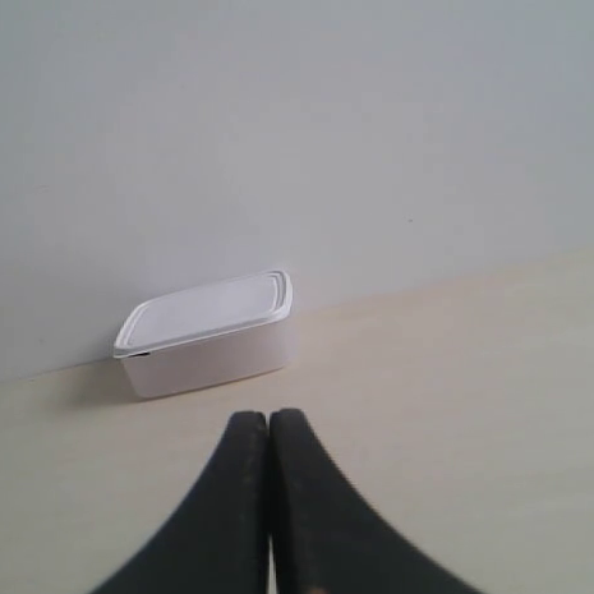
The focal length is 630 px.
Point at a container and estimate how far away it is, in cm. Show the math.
Pixel: (217, 332)
Edges: (115, 356), (287, 317)
Size in the image = √((287 - 115)² + (356 - 317)²) = 176 px
True size ≈ 17.7 cm
Distance = focal length × true size / size in the image = 630 × 17.7 / 176 = 63.4 cm
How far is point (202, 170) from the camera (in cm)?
69.2
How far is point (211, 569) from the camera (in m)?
0.069
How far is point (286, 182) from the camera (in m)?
0.693
